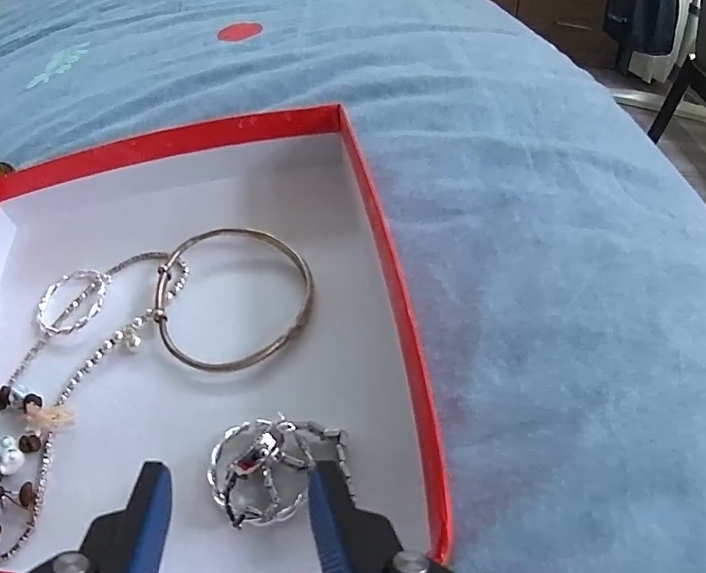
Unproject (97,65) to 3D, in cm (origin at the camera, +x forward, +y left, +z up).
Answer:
(38.5, 23.3, 22.8)

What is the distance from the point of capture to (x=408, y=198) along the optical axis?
23.4cm

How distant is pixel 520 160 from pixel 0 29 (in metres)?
0.83

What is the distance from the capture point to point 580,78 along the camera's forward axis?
36.7 cm

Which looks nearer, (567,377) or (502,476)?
(502,476)

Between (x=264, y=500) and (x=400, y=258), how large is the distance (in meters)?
0.12

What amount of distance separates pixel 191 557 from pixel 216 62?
356mm

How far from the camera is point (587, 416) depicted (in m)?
0.16

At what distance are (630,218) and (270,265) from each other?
0.649ft

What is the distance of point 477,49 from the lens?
364mm

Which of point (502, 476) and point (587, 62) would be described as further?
point (587, 62)

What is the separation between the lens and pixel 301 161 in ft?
0.80

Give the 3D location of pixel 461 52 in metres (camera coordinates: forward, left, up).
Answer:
(0.354, -0.098, 0.191)

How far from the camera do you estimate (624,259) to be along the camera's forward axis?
21.2cm

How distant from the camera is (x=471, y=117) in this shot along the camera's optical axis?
0.28 m

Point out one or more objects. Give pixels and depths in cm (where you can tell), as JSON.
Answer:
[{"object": "watch", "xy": [270, 472], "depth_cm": 15.5}, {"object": "necklace", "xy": [5, 479]}, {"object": "twisted ring", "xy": [74, 304]}]

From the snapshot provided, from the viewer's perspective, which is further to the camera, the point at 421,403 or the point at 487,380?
the point at 487,380

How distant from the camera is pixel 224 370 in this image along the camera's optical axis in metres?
0.18
